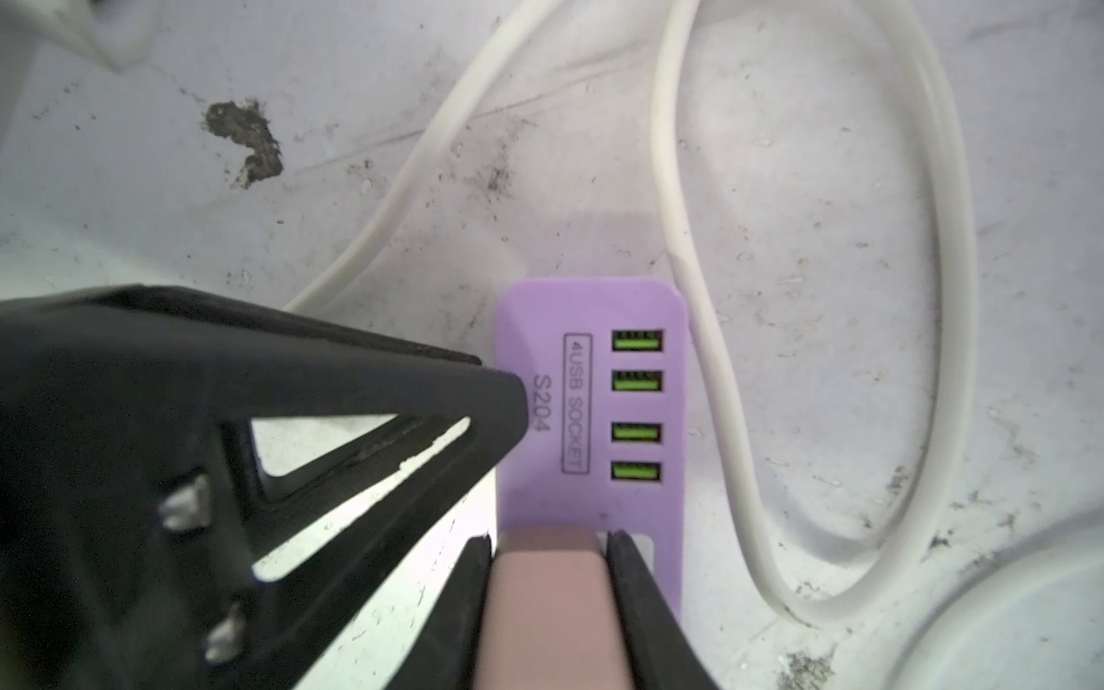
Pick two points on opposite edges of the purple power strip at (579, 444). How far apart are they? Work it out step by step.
True size ≈ 4.1 cm
Endpoints: (518, 443), (683, 447)
Apparent size = √((683 − 518)² + (447 − 443)²) = 165 px
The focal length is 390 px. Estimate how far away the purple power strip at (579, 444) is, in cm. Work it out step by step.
Depth = focal length × true size / apparent size = 390 × 4.1 / 165 = 9.7 cm
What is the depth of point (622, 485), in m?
0.098
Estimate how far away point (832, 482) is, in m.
0.124
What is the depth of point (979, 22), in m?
0.110
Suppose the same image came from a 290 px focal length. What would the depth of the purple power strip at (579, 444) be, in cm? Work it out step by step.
Depth = focal length × true size / apparent size = 290 × 4.1 / 165 = 7.2 cm
